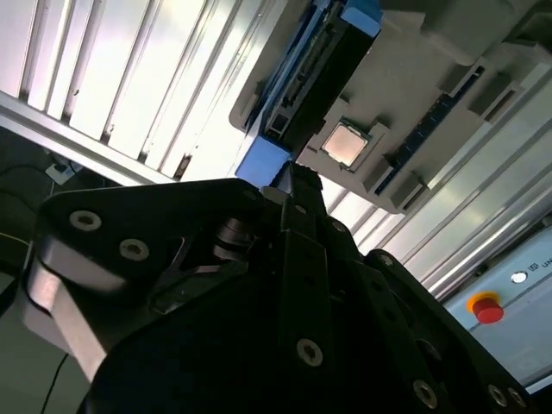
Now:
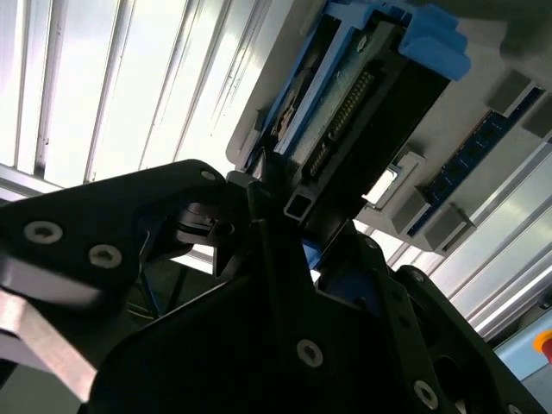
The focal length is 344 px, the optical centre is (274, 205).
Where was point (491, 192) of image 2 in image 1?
[444, 164]
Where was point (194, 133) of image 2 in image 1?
[203, 97]
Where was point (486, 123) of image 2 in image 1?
[439, 103]
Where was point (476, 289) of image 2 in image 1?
[432, 252]
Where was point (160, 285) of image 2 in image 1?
hidden
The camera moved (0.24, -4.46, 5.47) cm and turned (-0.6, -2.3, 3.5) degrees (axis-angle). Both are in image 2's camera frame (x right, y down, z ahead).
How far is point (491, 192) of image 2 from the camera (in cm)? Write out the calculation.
In image 1: (444, 164)
Lens distortion: small
With the camera's turn undone = (444, 164) rotated by (0.6, 2.3, -3.5) degrees = (459, 148)
Shift in y = 148 - 192 = -44 px
Pixels from centre = 148 - 205 = -57 px
Depth = (focal length * move down - pixels from centre * move ahead) / shift = (344 * (-4.46) - (-57) * 5.47) / (-44) = (-1534.24 - (-311.79)) / (-44) = -1222.45 / (-44) = 27.8 cm
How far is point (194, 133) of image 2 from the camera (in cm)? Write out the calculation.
In image 1: (203, 97)
Lens distortion: small
With the camera's turn undone = (203, 97) rotated by (0.6, 2.3, -3.5) degrees = (211, 98)
Shift in y = 98 - 133 = -35 px
Pixels from centre = 98 - 205 = -107 px
Depth = (focal length * move down - pixels from centre * move ahead) / shift = (344 * (-4.46) - (-107) * 5.47) / (-35) = (-1534.24 - (-585.29)) / (-35) = -948.95 / (-35) = 27.1 cm
